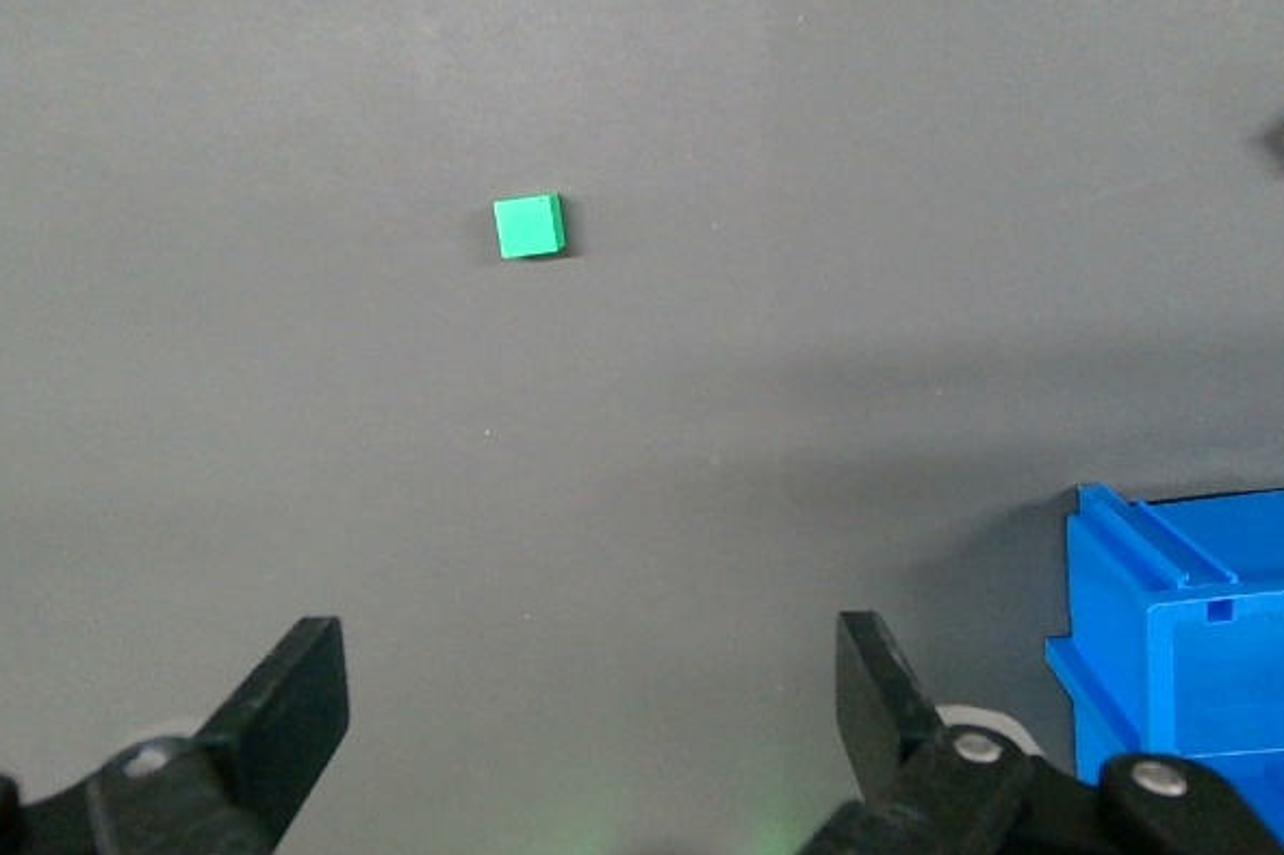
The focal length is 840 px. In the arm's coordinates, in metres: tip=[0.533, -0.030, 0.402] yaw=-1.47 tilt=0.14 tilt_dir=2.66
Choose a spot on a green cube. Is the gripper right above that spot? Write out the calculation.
Green cube: at (525, 222)
Spot straight below the gripper: (676, 322)
Gap right in the image ≈ -0.092 m
Gap up in the image ≈ 0.069 m
Image right, in the arm's axes = (cos(yaw), sin(yaw)) = (cos(-1.47), sin(-1.47)) = (0.101, -0.995)
Image up, in the arm's axes = (-sin(yaw), cos(yaw)) = (0.995, 0.101)
Move = gap right × image right + gap up × image up = -0.092 × (0.101, -0.995) + 0.069 × (0.995, 0.101) = (0.059, 0.099) m
New position = tip + move = (0.533, -0.030) + (0.059, 0.099) = (0.592, 0.069) m
Length of the move = √(0.059² + 0.099²) = 0.115 m
Lined up (within 0.02 m)? 0.115 ≥ 0.02, so no
